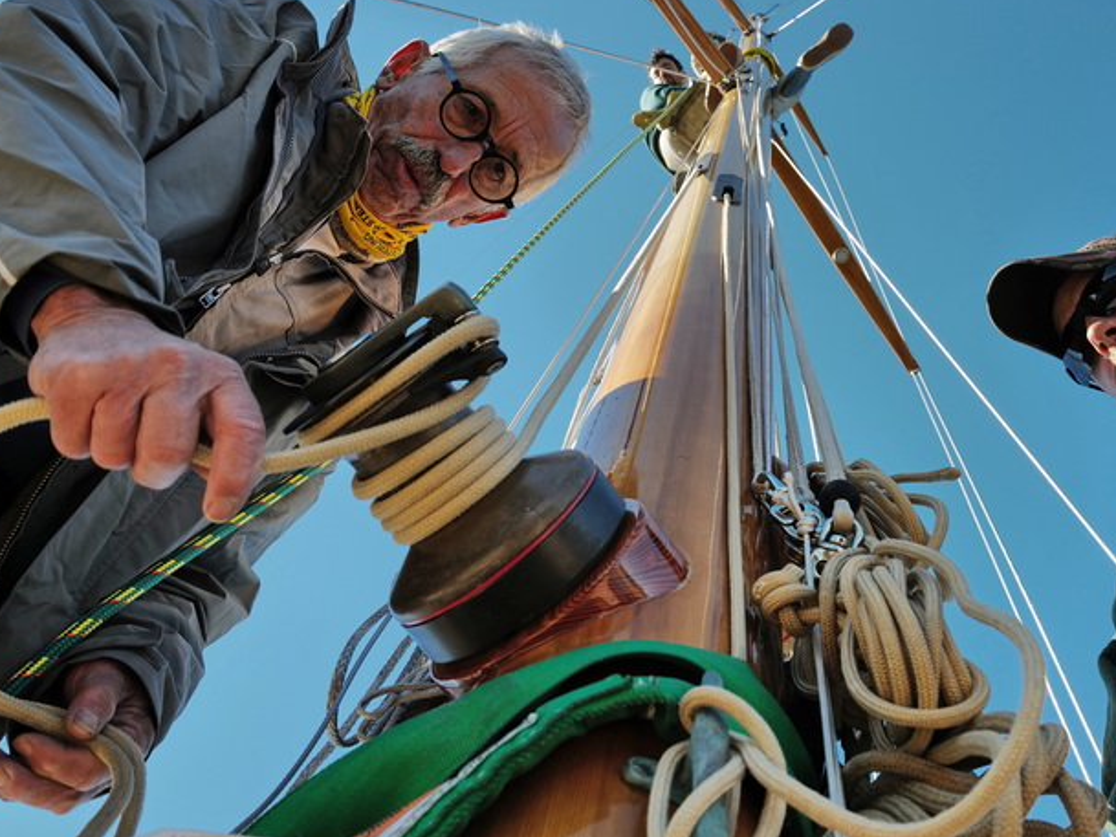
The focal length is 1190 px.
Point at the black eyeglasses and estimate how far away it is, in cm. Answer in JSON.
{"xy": [475, 127], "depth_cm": 98.8}
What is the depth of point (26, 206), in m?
0.56
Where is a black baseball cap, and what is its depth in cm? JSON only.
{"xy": [1049, 273], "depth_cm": 117.2}
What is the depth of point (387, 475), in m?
0.57
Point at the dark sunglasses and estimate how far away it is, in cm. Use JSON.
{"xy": [1104, 304], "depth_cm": 110.8}
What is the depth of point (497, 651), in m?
0.60
